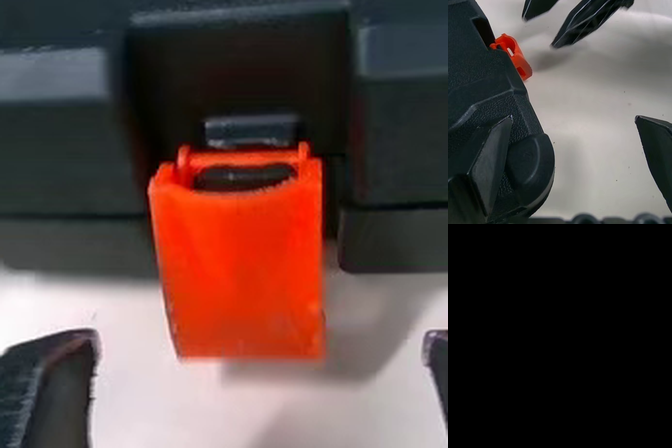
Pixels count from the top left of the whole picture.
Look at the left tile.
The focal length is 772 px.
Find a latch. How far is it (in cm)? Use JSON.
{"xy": [239, 253], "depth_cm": 12.2}
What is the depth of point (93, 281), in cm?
17.0
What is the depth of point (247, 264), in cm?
12.3
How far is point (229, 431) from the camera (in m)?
0.147
